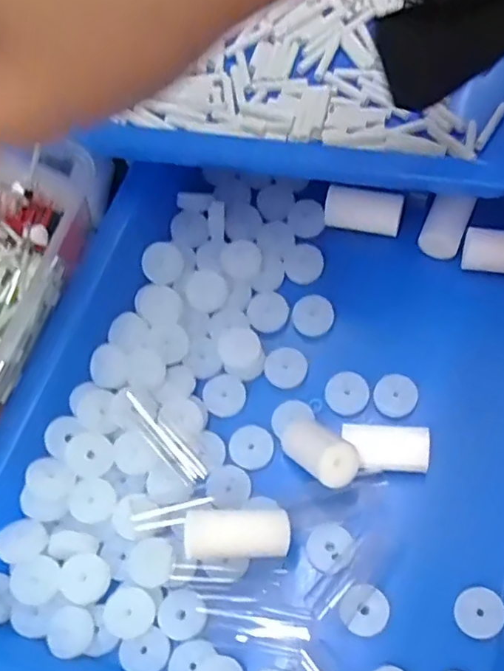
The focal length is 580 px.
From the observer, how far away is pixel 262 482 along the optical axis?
26.6 centimetres

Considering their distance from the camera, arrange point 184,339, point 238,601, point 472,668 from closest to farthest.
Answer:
point 472,668
point 238,601
point 184,339

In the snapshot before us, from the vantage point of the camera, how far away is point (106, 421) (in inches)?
11.06

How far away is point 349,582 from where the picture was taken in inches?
9.24

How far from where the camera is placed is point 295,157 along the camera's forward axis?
291 millimetres

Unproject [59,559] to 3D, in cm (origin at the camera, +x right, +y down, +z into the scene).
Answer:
(-8.7, 10.1, 25.6)

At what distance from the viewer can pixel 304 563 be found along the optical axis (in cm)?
24.5

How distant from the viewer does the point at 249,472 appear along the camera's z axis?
0.27 metres

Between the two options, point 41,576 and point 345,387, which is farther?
point 345,387

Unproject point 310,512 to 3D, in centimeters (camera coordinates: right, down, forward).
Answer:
(2.6, 8.2, 25.6)

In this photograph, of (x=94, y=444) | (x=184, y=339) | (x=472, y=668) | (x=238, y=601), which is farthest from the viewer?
(x=184, y=339)

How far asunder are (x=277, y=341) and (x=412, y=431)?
8.7 centimetres

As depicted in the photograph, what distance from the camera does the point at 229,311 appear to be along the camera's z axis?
0.31m

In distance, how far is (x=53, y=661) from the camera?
0.23 m

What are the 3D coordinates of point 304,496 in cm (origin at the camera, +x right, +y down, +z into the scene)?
(2.4, 7.5, 26.1)

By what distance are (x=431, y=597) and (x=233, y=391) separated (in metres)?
0.14

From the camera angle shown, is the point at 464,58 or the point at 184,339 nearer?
the point at 464,58

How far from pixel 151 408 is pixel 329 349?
0.09m

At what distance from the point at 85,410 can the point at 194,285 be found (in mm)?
84

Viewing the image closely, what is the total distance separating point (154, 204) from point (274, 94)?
0.287ft

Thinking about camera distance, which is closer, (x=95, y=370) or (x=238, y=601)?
(x=238, y=601)

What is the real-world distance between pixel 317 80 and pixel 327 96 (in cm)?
1.5

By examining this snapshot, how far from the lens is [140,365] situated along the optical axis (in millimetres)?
295
